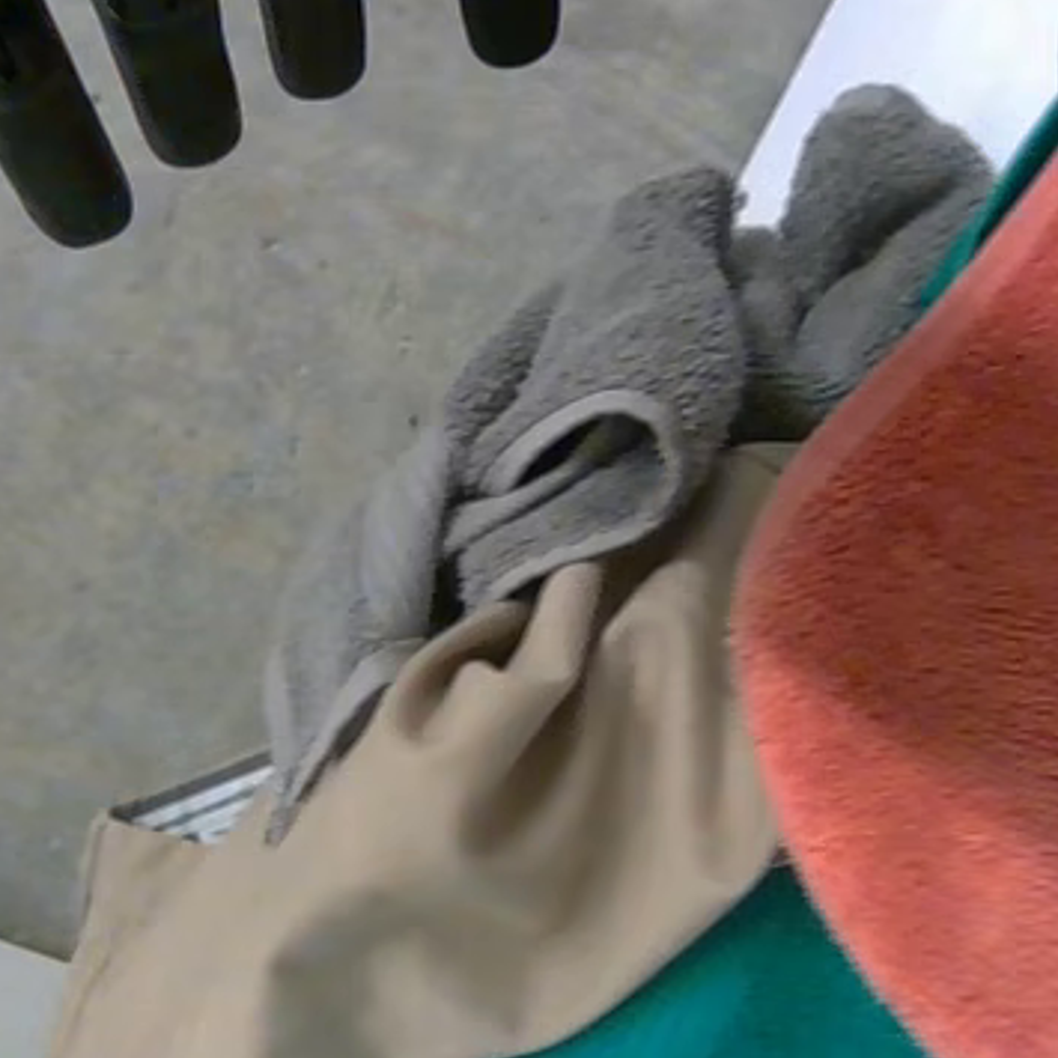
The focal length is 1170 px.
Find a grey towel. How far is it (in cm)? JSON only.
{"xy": [695, 335], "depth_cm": 29.6}
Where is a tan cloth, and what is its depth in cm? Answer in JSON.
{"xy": [543, 818], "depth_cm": 25.1}
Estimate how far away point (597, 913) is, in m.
0.248
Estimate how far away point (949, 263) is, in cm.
32.4
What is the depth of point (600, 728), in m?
0.257
